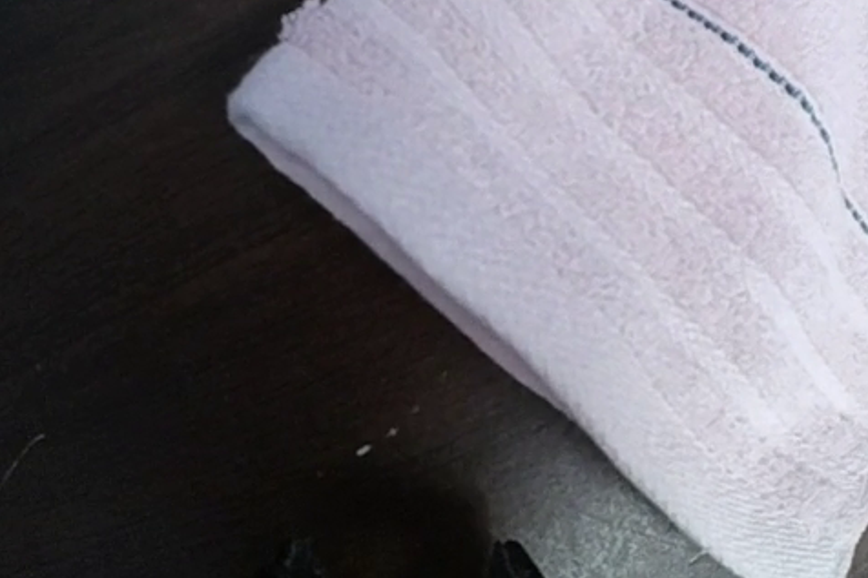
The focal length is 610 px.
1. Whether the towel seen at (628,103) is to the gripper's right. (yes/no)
yes
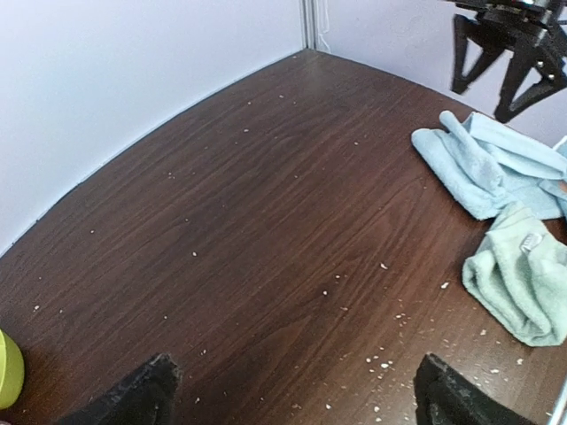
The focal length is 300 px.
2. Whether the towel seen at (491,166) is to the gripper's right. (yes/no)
yes
